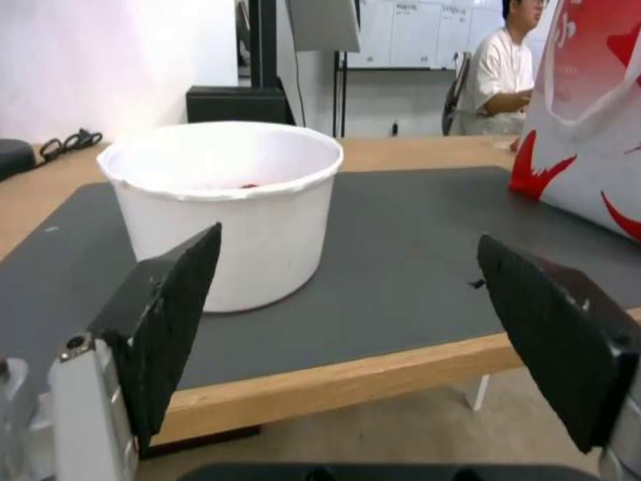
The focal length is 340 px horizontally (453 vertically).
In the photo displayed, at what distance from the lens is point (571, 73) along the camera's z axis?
43.7 cm

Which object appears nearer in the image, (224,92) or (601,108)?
(601,108)

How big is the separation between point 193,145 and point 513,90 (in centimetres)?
232.6

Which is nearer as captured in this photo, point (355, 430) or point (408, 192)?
point (408, 192)

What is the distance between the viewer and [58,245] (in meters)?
0.388

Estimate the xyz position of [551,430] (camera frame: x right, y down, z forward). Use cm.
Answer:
(84.0, 51.8, 119.6)

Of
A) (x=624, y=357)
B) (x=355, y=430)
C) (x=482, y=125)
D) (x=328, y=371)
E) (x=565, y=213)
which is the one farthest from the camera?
(x=482, y=125)

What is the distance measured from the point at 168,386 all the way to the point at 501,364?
0.304 metres

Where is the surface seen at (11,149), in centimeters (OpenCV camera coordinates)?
(-54.6, -12.1, 58.9)

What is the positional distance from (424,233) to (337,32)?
1627 millimetres

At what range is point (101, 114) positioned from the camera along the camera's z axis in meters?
0.757

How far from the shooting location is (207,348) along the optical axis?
0.278 meters

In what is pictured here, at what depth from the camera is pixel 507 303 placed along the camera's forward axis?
0.350ft

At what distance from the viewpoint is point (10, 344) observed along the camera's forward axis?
0.268m

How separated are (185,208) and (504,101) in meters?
2.150

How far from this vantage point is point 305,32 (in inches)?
78.70

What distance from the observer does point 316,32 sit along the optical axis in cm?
193.5

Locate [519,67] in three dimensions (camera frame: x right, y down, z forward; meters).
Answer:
(1.318, -0.856, 2.202)

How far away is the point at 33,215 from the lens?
45.0 cm

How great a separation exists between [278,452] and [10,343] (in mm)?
952

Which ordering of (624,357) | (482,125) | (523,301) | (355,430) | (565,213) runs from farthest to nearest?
1. (482,125)
2. (355,430)
3. (565,213)
4. (523,301)
5. (624,357)

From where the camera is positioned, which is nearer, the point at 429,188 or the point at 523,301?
the point at 523,301

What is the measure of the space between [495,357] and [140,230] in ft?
1.068
